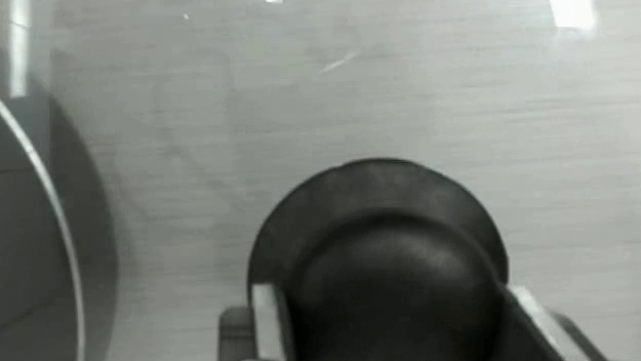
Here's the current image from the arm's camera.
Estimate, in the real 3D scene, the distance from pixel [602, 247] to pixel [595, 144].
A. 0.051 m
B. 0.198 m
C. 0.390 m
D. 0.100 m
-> A
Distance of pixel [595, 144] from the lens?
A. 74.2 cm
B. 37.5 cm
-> B
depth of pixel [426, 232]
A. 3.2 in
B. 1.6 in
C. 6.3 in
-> C
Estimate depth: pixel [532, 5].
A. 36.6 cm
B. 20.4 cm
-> A
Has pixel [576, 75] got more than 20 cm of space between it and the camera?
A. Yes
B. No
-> A
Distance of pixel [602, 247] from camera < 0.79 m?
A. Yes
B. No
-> A
